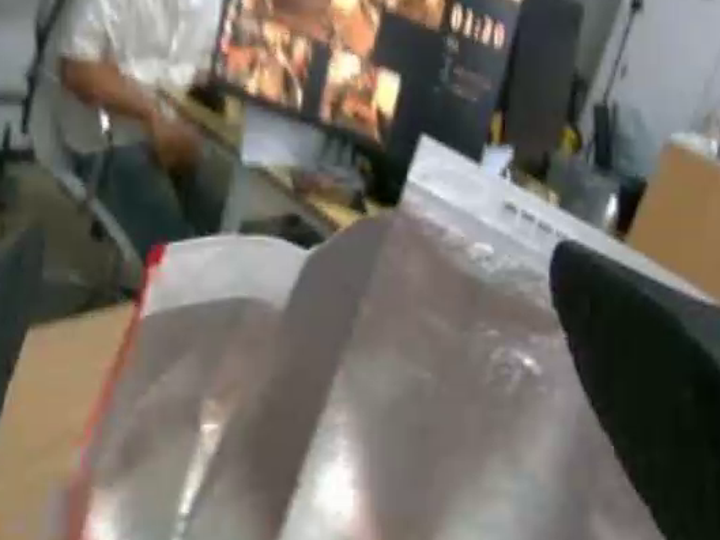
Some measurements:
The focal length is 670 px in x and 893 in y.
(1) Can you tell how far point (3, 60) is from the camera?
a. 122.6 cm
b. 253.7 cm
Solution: b. 253.7 cm
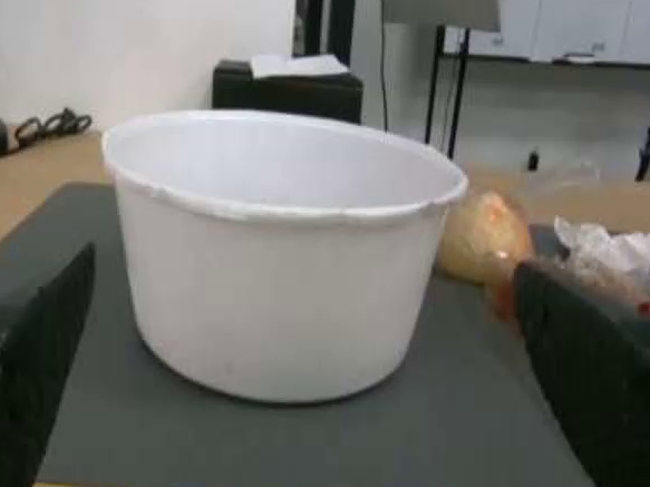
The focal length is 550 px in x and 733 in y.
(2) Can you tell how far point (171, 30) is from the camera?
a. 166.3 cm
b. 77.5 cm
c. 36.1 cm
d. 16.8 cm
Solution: b. 77.5 cm
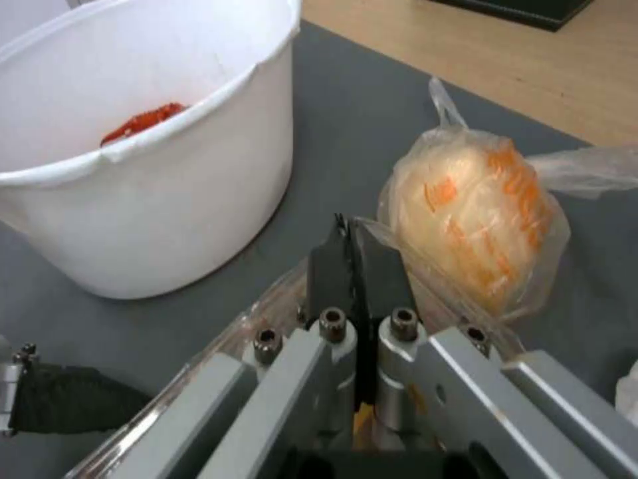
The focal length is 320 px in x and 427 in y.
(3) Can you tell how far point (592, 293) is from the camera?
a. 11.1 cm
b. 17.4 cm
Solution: b. 17.4 cm
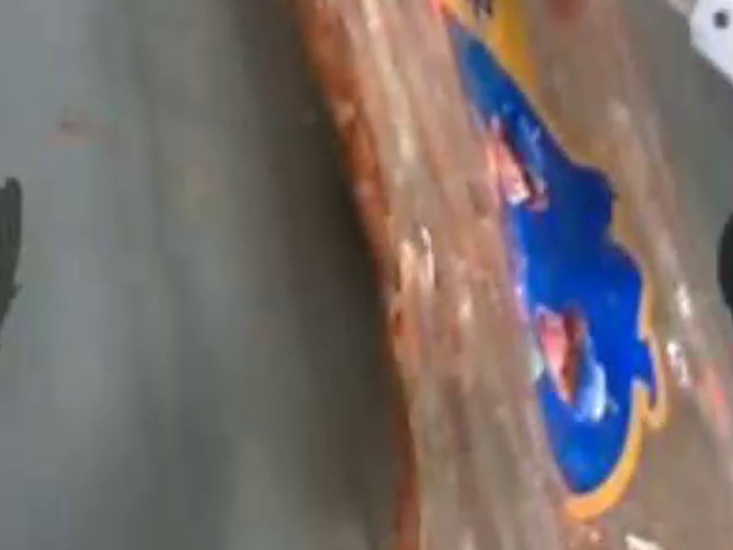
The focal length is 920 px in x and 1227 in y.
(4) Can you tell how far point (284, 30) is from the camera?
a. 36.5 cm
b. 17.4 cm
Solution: b. 17.4 cm
